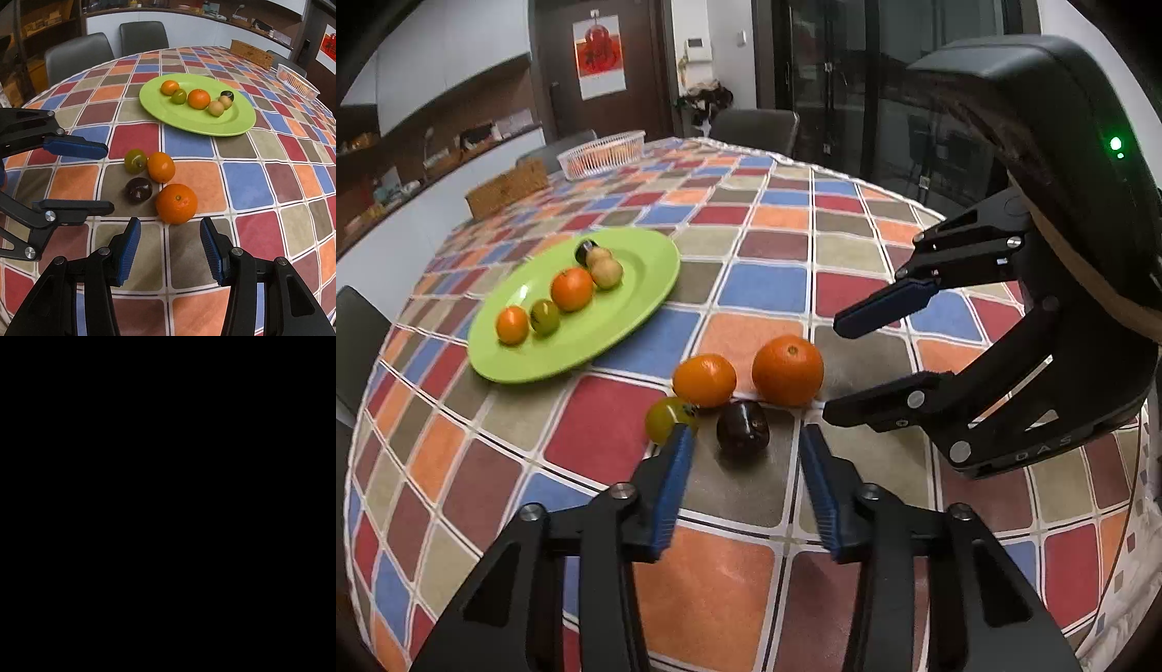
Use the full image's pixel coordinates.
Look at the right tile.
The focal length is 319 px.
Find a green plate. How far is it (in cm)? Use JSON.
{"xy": [641, 305], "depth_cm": 22.4}
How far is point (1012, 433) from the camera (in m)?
0.063
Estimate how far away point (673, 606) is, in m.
0.105
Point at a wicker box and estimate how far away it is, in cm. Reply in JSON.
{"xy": [507, 192], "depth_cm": 61.1}
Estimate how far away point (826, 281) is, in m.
0.262
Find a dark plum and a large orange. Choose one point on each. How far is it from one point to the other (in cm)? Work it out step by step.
Dark plum: at (742, 426), depth ≈ 14.9 cm
Large orange: at (788, 369), depth ≈ 16.1 cm
Gap in the image plane ≈ 3.5 cm
Depth gap = 16.1 - 14.9 = 1.2 cm
Distance = sqrt(gap in the image plane^2 + depth gap^2) = sqrt(3.5^2 + 1.2^2) = 3.7 cm
